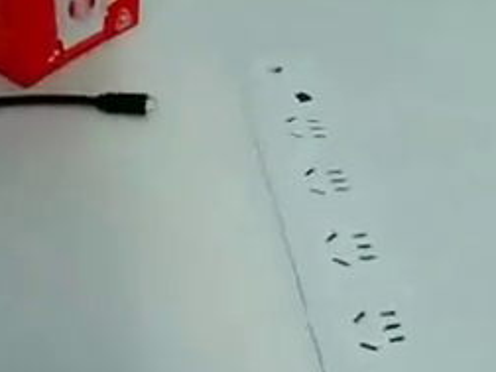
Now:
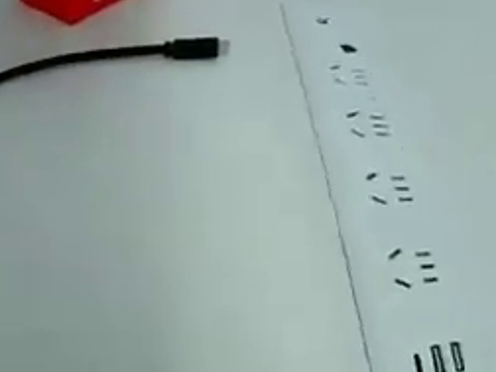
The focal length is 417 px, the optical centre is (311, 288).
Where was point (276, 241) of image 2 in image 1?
[238, 312]
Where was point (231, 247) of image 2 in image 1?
[194, 322]
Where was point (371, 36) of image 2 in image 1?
[326, 80]
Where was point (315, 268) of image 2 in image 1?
[279, 337]
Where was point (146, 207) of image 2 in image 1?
[108, 286]
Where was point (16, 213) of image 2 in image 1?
out of view
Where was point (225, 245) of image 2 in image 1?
[188, 321]
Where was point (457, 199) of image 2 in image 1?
[420, 248]
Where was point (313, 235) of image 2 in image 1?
[275, 303]
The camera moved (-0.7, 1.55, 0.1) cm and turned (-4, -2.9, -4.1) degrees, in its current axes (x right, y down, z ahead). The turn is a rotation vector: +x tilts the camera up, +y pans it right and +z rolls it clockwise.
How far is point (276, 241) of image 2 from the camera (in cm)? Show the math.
Same point in image 1: (238, 312)
Lens distortion: small
Without the rotation = (238, 312) rotated by (4, 2.9, 4.1) degrees = (259, 278)
Shift in y = 278 - 241 = 37 px
Pixels from centre = 278 - 288 = -10 px
Depth = (focal length * move down - pixels from centre * move ahead) / shift = (417 * 1.55 - (-10) * 0.1) / 37 = (646.35 - (-1)) / 37 = 647.35 / 37 = 17.5 cm
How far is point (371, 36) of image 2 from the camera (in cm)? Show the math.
Same point in image 1: (326, 80)
Lens distortion: too large to triangulate
Estimated depth ~ 24.4 cm
